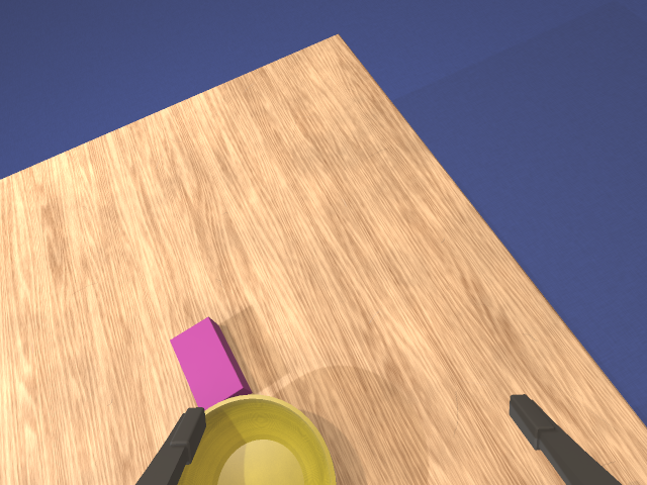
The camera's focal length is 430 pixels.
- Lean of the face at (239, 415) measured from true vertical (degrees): 34
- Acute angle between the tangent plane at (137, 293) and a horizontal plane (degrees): 0
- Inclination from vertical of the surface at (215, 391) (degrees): 90
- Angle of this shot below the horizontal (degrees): 61
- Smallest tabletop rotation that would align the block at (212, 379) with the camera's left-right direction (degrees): 59
